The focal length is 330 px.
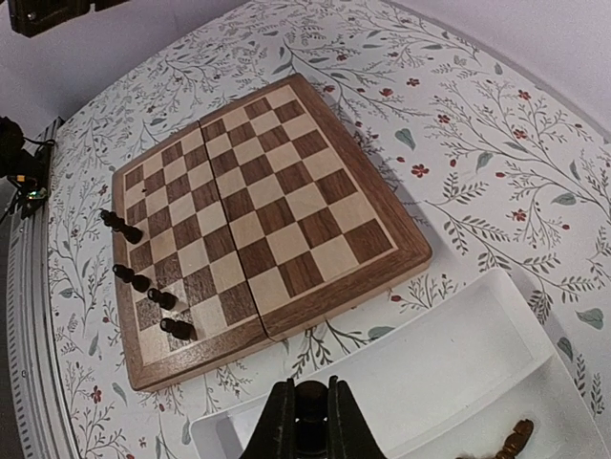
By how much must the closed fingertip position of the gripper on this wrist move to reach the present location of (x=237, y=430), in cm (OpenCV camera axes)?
(-5.8, 11.4, 13.4)

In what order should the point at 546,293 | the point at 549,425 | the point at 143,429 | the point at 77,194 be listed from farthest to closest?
the point at 77,194 > the point at 143,429 > the point at 546,293 > the point at 549,425

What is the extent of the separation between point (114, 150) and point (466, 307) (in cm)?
52.8

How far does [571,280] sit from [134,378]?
1.307 ft

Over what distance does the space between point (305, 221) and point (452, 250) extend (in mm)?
130

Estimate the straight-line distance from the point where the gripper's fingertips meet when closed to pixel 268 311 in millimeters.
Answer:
157

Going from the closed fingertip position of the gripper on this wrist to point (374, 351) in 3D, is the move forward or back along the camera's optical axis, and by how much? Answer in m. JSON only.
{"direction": "forward", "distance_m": 0.140}

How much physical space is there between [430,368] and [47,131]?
903 mm

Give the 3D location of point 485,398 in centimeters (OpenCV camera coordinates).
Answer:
(13.1, 12.5, 19.1)

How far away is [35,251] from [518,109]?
71.9cm

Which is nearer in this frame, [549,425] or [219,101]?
[549,425]

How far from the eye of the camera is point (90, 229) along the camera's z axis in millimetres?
384

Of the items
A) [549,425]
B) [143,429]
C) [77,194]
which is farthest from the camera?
[77,194]

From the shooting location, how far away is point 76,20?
486 mm

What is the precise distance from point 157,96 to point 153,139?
0.123 meters

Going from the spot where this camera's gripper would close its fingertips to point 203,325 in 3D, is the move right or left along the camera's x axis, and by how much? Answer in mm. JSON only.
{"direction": "left", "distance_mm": 87}

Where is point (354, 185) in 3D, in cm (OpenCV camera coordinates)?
(4.2, -3.7, 28.4)

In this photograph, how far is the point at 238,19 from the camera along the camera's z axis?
0.579 metres

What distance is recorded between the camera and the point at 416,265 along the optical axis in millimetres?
239

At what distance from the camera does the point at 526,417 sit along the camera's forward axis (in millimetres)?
179

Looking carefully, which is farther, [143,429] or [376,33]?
[376,33]

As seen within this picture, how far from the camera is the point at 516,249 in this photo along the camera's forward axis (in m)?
0.245

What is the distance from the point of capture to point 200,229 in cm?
30.1

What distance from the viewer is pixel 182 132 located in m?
0.381

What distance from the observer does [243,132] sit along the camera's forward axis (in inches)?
13.86

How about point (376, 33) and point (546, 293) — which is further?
point (376, 33)

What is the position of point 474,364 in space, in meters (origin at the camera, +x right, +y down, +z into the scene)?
(0.128, 0.105, 0.211)
